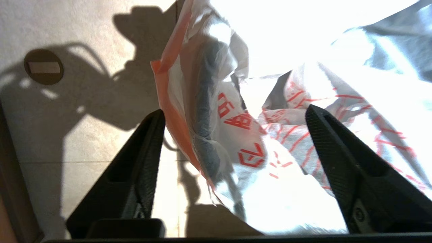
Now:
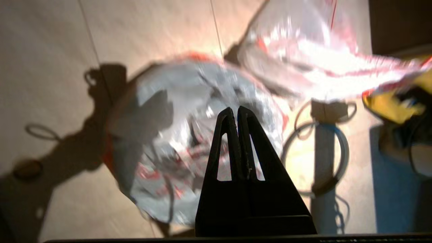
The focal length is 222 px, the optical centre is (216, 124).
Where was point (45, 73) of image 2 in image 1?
out of view
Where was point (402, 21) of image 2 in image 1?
out of view
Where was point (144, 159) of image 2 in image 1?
[234, 89]
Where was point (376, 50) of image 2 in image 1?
out of view
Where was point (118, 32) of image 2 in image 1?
out of view
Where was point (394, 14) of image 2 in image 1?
out of view
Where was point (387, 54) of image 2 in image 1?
out of view
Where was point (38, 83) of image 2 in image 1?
out of view
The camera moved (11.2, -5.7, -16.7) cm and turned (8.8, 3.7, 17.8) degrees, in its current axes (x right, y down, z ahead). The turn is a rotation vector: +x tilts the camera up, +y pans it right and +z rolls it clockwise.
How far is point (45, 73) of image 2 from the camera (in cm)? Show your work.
Match in image 1: out of view, so can't triangulate
Depth by eye ~ 49.6 cm
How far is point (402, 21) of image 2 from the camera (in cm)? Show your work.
Match in image 1: out of view, so can't triangulate
Depth by eye ~ 66.1 cm
